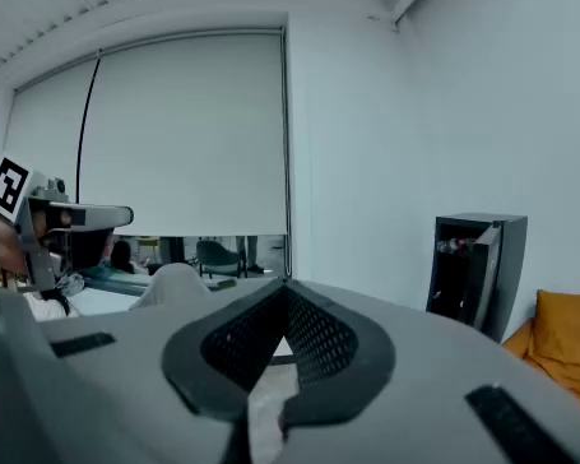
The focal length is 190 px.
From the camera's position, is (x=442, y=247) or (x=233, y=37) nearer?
(x=442, y=247)

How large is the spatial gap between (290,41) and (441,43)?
1.152 meters

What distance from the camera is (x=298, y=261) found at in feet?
3.889

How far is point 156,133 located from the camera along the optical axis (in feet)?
3.699

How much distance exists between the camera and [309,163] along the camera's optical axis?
1103 mm

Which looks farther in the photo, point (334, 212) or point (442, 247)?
point (334, 212)

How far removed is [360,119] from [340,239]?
0.818 metres

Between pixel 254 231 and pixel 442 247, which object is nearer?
pixel 442 247

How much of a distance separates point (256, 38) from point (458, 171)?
1.852 metres

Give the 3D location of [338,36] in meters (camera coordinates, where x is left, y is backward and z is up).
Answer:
(-0.388, -0.968, 1.459)

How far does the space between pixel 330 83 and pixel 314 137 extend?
1.409 feet

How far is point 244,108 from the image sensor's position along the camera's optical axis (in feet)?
3.862

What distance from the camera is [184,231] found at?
4.197 ft

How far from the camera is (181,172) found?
1.206m

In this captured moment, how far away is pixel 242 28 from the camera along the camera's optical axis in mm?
1004

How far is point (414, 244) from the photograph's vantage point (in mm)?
1310

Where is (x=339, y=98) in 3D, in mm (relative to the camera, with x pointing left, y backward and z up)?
(-344, -1064, 877)

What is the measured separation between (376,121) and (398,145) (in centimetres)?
23.7

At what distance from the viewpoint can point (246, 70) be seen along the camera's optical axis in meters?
1.119

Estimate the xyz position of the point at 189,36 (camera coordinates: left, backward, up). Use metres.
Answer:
(0.867, -0.965, 1.580)

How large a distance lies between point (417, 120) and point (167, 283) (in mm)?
2054
